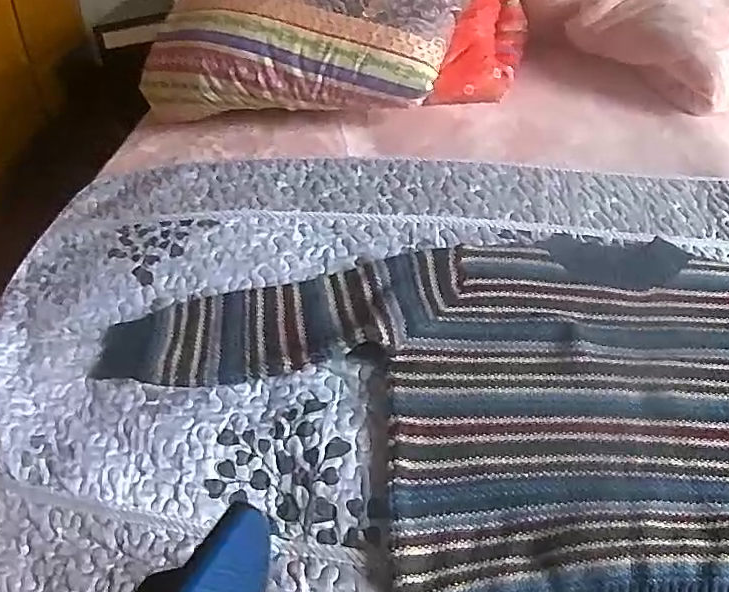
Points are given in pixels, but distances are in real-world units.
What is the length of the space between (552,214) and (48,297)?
0.790m

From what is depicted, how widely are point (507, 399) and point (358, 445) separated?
162 millimetres

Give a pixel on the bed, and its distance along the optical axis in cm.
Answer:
(715, 129), 98.9 cm

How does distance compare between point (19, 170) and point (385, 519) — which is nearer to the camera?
point (385, 519)

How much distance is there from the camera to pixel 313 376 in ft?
2.300

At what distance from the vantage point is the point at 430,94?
3.565 ft

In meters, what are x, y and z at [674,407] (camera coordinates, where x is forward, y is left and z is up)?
(0.578, -0.320, -0.117)

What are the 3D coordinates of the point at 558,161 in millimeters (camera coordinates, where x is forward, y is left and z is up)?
(949, -307, 221)

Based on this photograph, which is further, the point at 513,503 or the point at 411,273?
the point at 411,273

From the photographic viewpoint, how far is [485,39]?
109.6cm

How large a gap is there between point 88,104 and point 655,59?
2044mm

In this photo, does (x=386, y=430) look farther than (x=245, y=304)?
No

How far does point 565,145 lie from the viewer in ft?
3.226

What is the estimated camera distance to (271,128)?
1135 millimetres

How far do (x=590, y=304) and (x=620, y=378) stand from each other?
0.119 m

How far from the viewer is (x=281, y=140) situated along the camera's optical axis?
1.096 meters

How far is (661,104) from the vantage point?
1.063 meters

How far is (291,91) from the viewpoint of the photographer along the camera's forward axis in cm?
110.5

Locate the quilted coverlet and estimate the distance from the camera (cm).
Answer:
(115, 449), 66.9 cm

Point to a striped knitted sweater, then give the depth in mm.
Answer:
(615, 449), 557 mm
